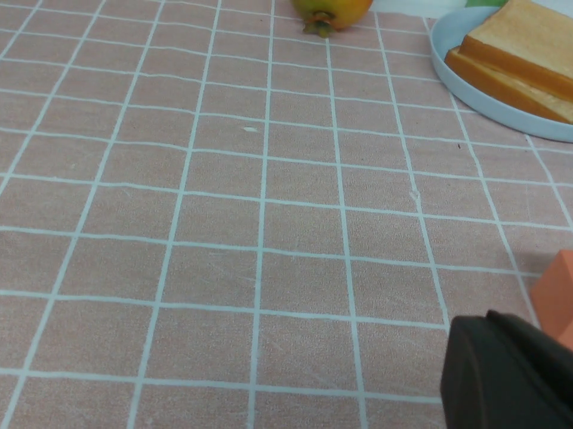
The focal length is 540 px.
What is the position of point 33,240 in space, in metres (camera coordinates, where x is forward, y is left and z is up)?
(0.279, 0.132, -0.014)

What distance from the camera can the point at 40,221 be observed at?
0.948ft

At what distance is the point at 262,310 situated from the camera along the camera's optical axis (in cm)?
26.8

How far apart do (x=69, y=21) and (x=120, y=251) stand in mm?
249

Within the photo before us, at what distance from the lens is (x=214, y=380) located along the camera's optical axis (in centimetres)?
23.9

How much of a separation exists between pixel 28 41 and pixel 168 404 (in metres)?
0.315

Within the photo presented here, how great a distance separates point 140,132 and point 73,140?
42mm

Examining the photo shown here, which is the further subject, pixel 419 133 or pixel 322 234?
pixel 419 133

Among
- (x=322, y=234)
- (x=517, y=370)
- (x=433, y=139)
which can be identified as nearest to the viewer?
(x=517, y=370)

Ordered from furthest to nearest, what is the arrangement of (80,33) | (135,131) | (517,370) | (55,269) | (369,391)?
(80,33)
(135,131)
(55,269)
(369,391)
(517,370)

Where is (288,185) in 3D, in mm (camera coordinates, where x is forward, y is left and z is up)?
(335, -1, 18)

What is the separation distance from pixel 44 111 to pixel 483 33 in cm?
33.4

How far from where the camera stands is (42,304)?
25.4cm

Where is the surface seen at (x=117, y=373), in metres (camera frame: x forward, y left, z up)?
(0.235, 0.074, -0.070)

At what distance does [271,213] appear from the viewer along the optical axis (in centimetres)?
31.7

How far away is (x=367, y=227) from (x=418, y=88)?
16.9cm

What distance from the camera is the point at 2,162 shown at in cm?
31.6

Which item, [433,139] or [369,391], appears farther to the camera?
[433,139]

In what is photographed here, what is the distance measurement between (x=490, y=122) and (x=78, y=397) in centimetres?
34.0

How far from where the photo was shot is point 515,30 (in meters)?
0.447

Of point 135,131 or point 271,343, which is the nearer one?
point 271,343

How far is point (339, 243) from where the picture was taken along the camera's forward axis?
306 millimetres

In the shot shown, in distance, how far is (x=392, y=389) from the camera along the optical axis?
24.7cm
